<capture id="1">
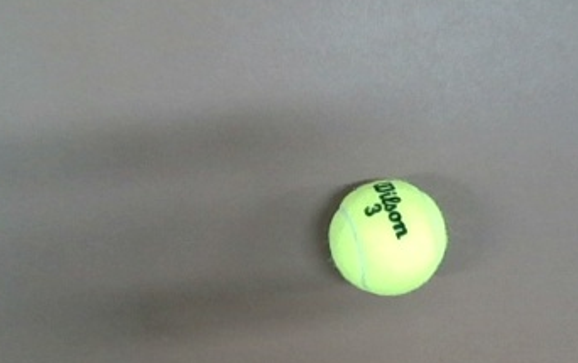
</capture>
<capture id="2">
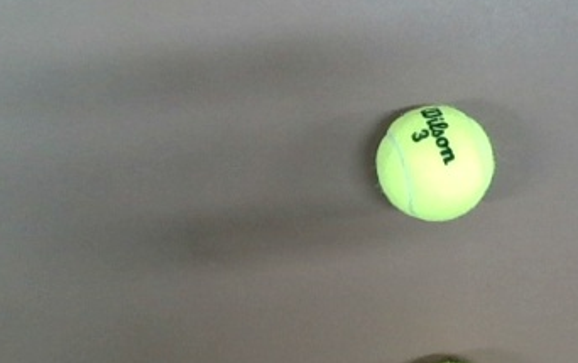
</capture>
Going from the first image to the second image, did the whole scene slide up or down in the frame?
Up.
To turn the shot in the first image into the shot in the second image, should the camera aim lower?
Yes.
